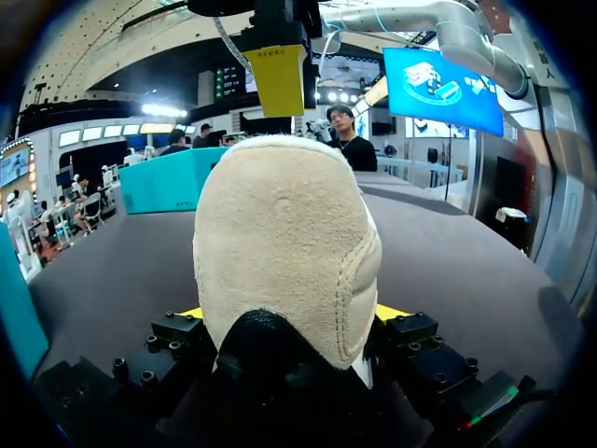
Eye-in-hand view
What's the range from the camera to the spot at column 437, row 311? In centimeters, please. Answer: approximately 12.5 centimeters
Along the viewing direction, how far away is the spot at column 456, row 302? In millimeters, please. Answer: approximately 128 millimeters
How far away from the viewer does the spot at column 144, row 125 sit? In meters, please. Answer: approximately 4.265 meters
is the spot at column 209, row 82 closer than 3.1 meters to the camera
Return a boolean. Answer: false
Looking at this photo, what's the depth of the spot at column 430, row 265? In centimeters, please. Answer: approximately 18.6 centimeters
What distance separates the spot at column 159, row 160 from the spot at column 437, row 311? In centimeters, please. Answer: approximately 55.3 centimeters
